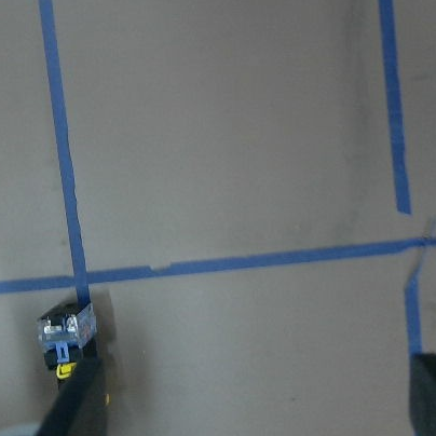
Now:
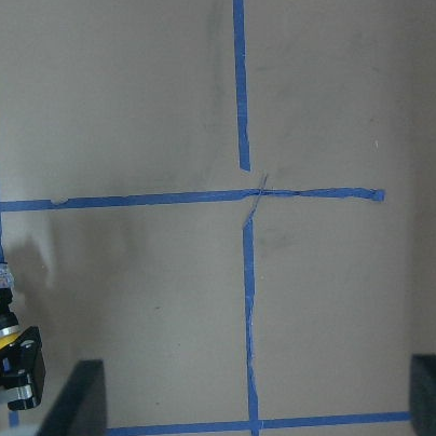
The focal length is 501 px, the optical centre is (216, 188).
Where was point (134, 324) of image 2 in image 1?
[265, 422]
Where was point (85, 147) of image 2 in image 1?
[191, 196]
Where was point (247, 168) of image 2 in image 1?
[407, 211]
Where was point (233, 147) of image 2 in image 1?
[386, 184]
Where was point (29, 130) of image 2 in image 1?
[119, 179]
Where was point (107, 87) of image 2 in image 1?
[214, 118]
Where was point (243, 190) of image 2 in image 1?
[402, 240]
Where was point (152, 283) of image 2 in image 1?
[286, 368]
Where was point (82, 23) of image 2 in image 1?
[179, 38]
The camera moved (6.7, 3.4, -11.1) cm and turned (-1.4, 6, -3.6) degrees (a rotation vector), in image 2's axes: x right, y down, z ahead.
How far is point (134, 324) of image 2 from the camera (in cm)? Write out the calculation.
Same point in image 1: (265, 422)
Lens distortion: small
With the camera's turn undone = (265, 422) rotated by (1.4, -6, 3.6) degrees = (198, 407)
Parallax in y = 407 − 324 = 83 px
Pixels from centre = 407 − 188 = 219 px
Depth = (focal length × move down − pixels from centre × move ahead) / parallax = (501 × 3.4 − 219 × (-11.1)) / 83 = (1703.4 − (-2430.9)) / 83 = 4134.3 / 83 = 49.8 cm
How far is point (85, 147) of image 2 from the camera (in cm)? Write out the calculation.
Same point in image 1: (191, 196)
Lens distortion: small
With the camera's turn undone = (191, 196) rotated by (1.4, -6, 3.6) degrees = (138, 181)
Parallax in x = 138 − 85 = 53 px
Pixels from centre = 138 − 216 = -78 px
Depth = (focal length × move right − pixels from centre × move ahead) / parallax = (501 × 6.7 − (-78) × (-11.1)) / 53 = (3356.7 − 865.8) / 53 = 2490.9 / 53 = 47.0 cm
